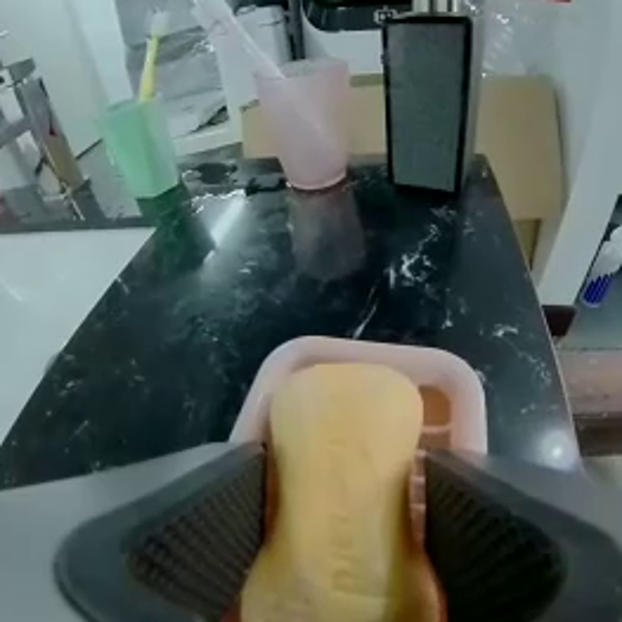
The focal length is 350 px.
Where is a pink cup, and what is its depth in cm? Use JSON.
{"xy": [308, 100], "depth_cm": 25.9}
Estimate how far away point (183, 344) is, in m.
0.190
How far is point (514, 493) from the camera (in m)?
0.072
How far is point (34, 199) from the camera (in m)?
0.391
